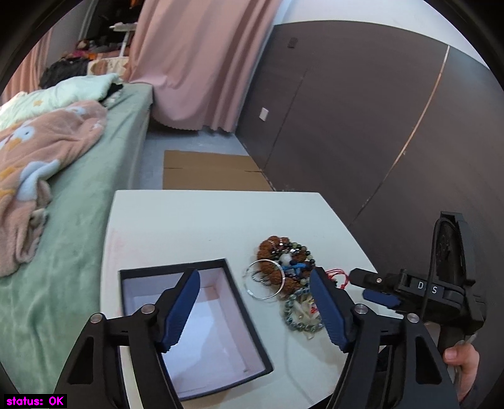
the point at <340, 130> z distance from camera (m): 0.73
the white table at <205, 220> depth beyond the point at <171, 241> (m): 0.05
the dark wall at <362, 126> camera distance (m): 0.63
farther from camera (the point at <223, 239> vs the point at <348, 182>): point at <348, 182>
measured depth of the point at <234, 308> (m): 0.16
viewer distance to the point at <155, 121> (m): 1.34
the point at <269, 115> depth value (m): 1.21
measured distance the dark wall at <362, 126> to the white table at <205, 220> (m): 0.72
